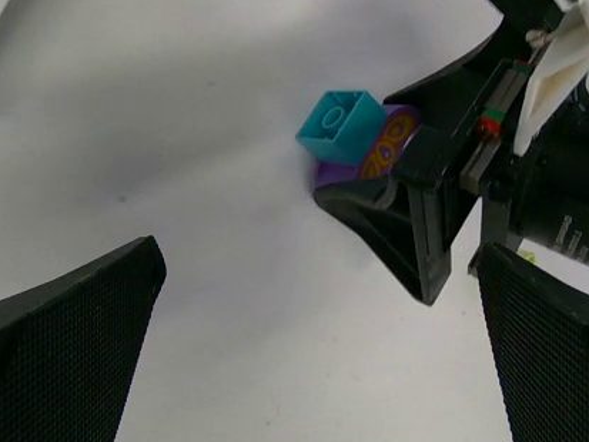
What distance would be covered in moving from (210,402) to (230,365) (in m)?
0.020

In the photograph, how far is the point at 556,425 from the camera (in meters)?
0.095

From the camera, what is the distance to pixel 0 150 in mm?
215

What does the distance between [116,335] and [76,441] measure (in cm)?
2.3

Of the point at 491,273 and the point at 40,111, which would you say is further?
the point at 40,111

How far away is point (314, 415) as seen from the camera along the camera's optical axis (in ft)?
1.060

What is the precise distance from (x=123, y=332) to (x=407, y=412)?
0.277 meters

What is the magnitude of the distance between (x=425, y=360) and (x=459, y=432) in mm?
76

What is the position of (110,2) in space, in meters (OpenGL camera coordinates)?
(-0.074, 0.088, -0.225)

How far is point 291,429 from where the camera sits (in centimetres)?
31.6

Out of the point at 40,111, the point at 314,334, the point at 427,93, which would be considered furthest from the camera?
the point at 314,334

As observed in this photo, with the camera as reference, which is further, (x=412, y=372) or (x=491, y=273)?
(x=412, y=372)

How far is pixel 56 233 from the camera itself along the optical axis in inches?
9.13

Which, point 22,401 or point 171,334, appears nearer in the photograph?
point 22,401

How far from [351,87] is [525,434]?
21.8 cm

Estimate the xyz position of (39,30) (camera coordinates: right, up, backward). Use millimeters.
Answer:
(-97, 72, -214)

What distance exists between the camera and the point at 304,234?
29.7 centimetres

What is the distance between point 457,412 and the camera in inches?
15.54

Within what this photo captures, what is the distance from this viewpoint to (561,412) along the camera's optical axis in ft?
0.306

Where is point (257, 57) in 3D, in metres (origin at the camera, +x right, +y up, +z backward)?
(-0.017, 0.078, -0.264)

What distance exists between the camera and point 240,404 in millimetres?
295

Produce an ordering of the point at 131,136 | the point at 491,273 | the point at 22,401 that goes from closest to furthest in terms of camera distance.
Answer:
the point at 22,401 < the point at 491,273 < the point at 131,136

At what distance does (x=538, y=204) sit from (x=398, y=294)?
0.536ft
